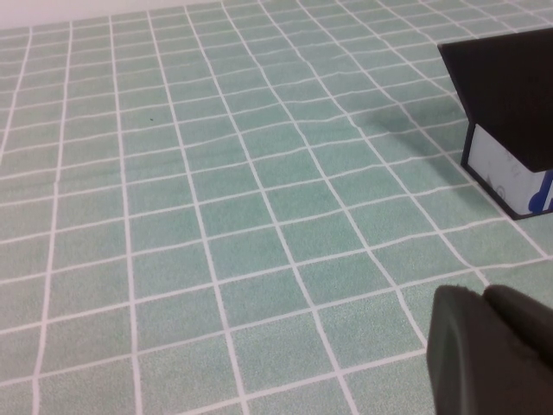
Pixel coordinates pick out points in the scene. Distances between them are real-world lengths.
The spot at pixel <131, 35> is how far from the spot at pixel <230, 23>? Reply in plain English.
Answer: Between the spot at pixel <230, 23> and the spot at pixel <131, 35>, the distance is 12.3 cm.
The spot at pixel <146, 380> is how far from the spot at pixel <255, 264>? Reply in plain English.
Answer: Between the spot at pixel <255, 264> and the spot at pixel <146, 380>, the distance is 9.5 cm.
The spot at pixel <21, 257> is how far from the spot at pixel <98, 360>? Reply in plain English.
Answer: Between the spot at pixel <98, 360> and the spot at pixel <21, 257>, the distance is 11.1 cm.
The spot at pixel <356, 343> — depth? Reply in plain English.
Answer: The image puts the spot at pixel <356, 343> at a depth of 27.4 cm.
